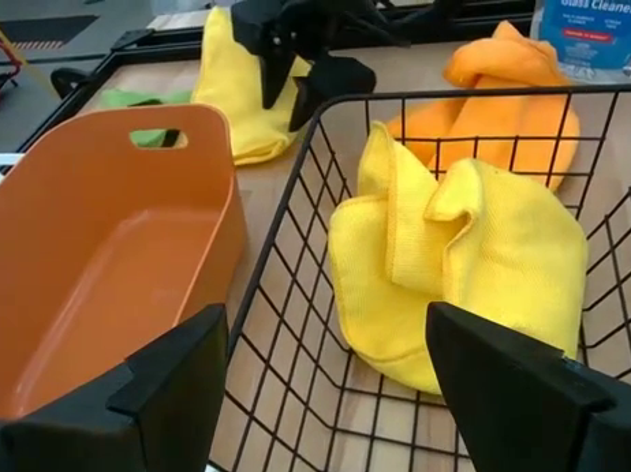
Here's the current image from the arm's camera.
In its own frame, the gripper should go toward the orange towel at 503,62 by 18.8 cm to the right and 8.1 cm up.
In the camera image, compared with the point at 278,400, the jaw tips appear higher.
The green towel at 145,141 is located 37.4 cm from the end effector's fingertips.
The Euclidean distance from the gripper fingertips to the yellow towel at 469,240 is 18.1 cm.
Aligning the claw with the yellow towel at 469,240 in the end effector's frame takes 9.8 cm to the right and 2.7 cm down.
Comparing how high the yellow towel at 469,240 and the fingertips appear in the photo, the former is higher.
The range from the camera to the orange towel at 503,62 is 39.9 cm.
